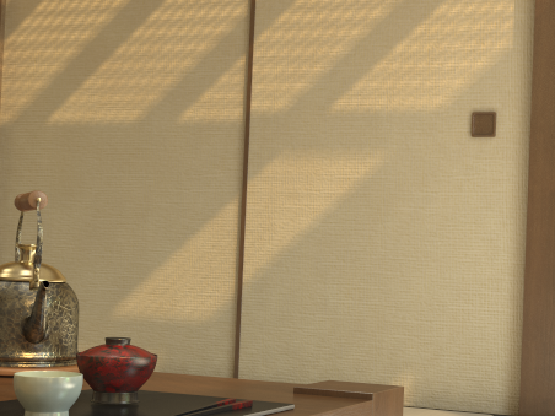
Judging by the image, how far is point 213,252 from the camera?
192 inches

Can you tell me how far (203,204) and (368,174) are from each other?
814 mm

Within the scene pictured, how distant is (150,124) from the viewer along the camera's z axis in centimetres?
507

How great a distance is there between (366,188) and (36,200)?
284 centimetres

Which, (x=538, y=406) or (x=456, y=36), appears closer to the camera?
(x=538, y=406)

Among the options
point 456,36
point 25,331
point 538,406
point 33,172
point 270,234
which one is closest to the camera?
point 25,331

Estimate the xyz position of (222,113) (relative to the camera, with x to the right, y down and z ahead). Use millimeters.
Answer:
(-237, -418, 4903)

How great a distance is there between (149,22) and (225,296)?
1.31 meters

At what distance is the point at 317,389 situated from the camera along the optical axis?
5.32 feet

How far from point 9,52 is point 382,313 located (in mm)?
2312

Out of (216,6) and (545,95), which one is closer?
(545,95)

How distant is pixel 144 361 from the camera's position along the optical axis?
1.37 metres

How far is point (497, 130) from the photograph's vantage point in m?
4.30

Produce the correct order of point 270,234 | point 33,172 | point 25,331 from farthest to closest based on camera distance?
1. point 33,172
2. point 270,234
3. point 25,331

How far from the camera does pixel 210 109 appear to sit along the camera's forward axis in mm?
4933

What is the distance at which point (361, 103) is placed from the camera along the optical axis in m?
4.57

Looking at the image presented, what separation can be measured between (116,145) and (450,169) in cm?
163

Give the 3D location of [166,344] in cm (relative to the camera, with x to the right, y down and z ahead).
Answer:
(-49, 61, 495)

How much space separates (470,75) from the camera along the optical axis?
4363 millimetres

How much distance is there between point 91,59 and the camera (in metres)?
5.24

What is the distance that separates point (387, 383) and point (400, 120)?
3.56 feet

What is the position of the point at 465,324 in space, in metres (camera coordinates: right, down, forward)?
(0.75, 0.47, 4.30)

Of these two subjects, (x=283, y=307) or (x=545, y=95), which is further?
(x=283, y=307)
